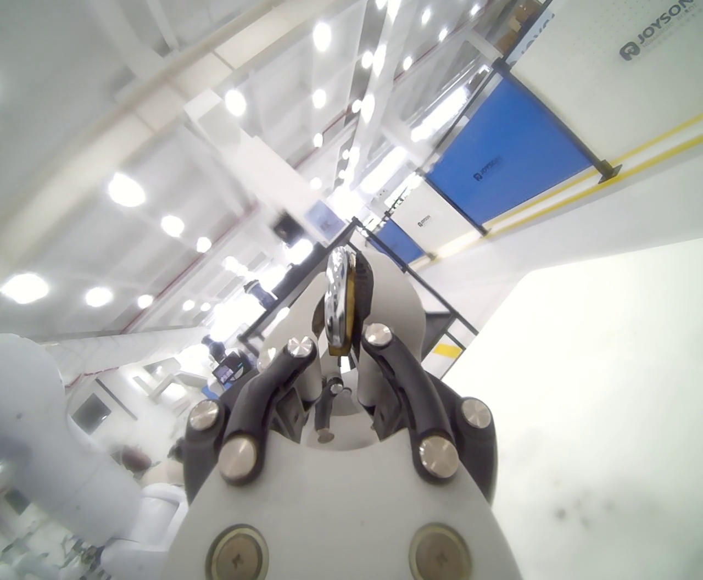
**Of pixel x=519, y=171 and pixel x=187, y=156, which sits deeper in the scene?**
Given pixel x=519, y=171 and pixel x=187, y=156, the farther one from the lens is pixel x=187, y=156.

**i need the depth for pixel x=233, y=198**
The depth at pixel x=233, y=198 is 4.57 meters.

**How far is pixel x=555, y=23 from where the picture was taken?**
Pixel x=555, y=23 is at a depth of 1.39 meters.

